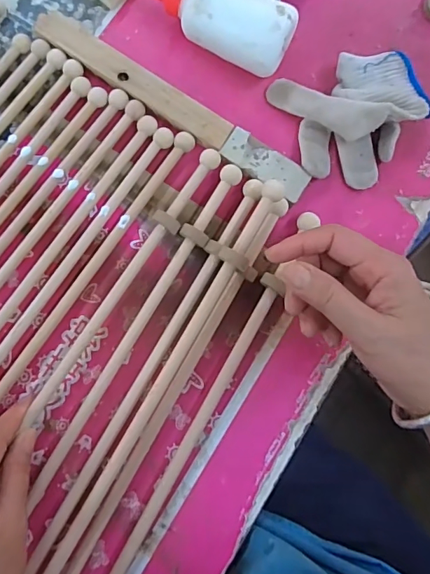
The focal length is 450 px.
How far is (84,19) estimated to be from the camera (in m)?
0.403

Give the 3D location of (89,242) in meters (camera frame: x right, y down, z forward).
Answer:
(-0.112, -0.041, 0.393)

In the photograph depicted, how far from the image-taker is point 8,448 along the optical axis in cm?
35.4

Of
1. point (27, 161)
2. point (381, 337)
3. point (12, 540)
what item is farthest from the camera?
point (27, 161)

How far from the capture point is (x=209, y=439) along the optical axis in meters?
0.400

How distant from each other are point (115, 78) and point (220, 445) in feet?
1.091

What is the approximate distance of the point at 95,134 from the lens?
0.394 metres

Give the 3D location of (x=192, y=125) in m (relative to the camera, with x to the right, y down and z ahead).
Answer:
(-0.020, -0.147, 0.393)

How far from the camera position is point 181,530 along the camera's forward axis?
395 millimetres

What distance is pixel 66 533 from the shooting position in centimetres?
37.3

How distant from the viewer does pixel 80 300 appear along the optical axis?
39.4cm

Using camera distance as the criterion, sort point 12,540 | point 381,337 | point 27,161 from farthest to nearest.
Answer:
point 27,161
point 12,540
point 381,337

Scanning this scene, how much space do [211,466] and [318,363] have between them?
12.2 centimetres

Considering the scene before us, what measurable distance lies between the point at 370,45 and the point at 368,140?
4.06 inches

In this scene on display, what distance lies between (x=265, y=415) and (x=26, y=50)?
39.5cm

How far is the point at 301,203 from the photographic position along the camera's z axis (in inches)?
16.13

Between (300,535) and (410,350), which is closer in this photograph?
(410,350)

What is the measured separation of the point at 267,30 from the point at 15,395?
1.223 ft

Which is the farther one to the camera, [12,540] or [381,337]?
[12,540]

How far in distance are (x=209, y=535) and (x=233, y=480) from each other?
0.044 meters

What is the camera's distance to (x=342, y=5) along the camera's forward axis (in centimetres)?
42.2

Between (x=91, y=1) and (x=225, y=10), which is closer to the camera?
(x=225, y=10)

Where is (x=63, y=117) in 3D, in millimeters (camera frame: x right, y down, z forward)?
(-141, -157, 392)
